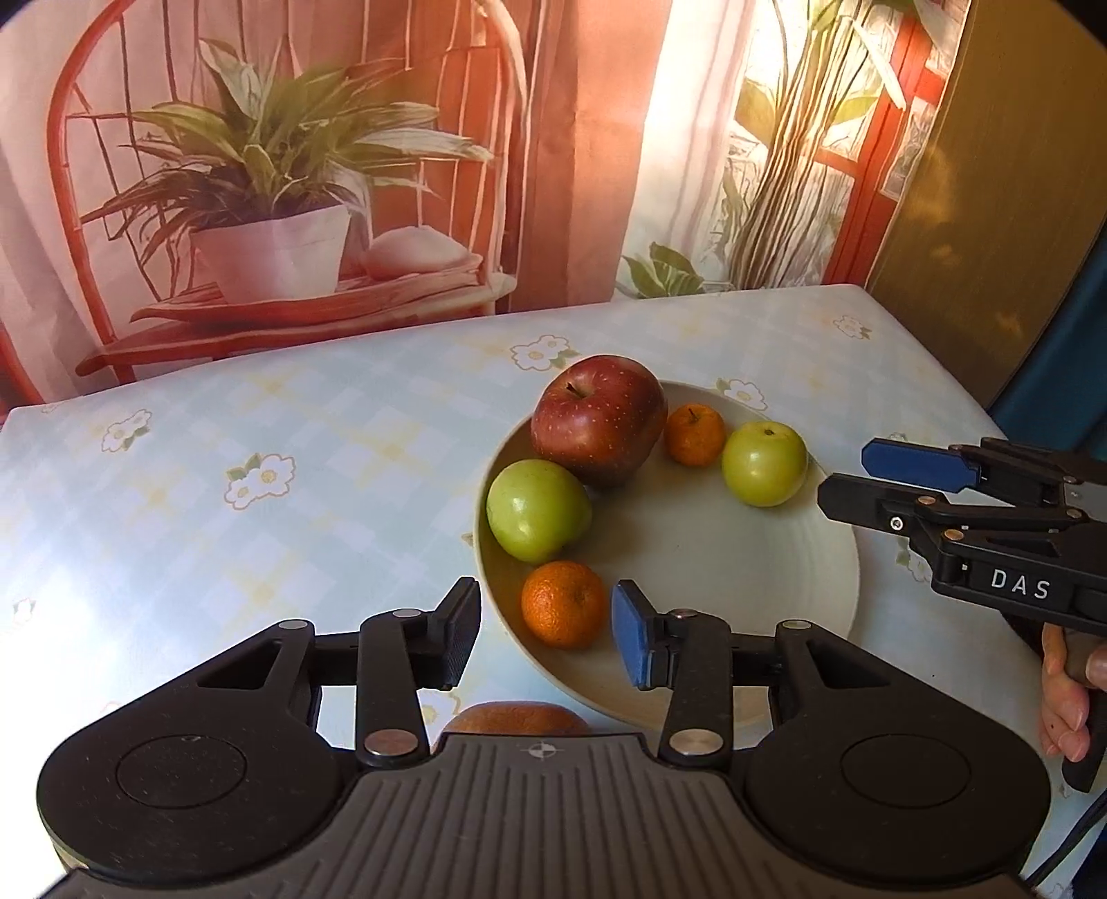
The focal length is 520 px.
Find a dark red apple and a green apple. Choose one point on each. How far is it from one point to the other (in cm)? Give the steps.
Dark red apple: pixel (597, 420), depth ≈ 23.2 cm
Green apple: pixel (540, 507), depth ≈ 21.7 cm
Offset in the image plane ≈ 4.6 cm
Depth offset = 23.2 − 21.7 = 1.5 cm
Total distance = √(offset in the image plane² + depth offset²) = √(4.6² + 1.5²) = 4.8 cm
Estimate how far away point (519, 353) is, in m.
0.346
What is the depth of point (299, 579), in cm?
22.9
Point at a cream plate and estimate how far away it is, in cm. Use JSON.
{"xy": [674, 532], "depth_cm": 25.8}
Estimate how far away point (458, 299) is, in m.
0.460
